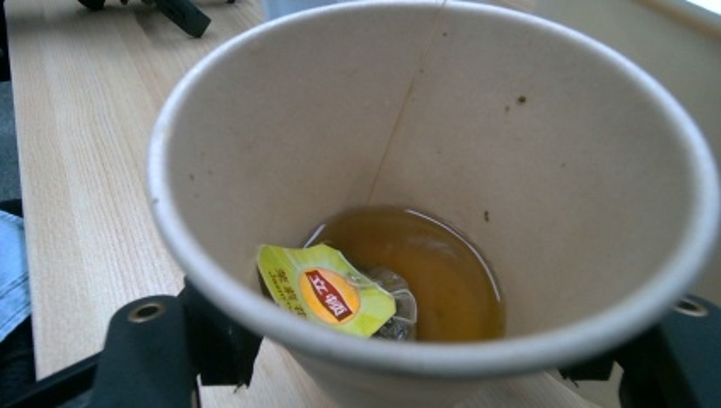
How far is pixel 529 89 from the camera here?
0.09m

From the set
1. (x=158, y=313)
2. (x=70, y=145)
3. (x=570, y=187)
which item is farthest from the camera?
(x=70, y=145)

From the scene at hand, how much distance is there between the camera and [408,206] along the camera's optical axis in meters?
0.15

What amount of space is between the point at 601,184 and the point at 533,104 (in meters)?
0.03

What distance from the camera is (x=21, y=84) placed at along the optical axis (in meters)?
0.28

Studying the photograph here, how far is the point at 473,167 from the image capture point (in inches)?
4.77

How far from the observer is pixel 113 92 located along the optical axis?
0.888 feet

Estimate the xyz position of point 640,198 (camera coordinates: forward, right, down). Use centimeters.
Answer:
(7.1, 5.4, -0.1)

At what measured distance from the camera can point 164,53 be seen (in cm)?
30.9

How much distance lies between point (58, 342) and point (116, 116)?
6.30 inches

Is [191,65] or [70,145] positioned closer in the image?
[70,145]

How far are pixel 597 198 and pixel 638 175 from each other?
0.01 metres

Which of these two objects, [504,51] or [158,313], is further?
[504,51]

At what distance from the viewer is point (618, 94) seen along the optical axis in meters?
0.08

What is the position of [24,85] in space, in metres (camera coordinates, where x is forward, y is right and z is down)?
(0.274, -0.250, -0.088)

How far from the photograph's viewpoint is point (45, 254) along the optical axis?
17.9 cm

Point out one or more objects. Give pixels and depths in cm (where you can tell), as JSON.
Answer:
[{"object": "cup", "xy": [441, 153], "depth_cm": 12.7}, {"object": "yellow tag", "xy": [327, 289]}]

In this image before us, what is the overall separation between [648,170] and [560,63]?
0.102 feet
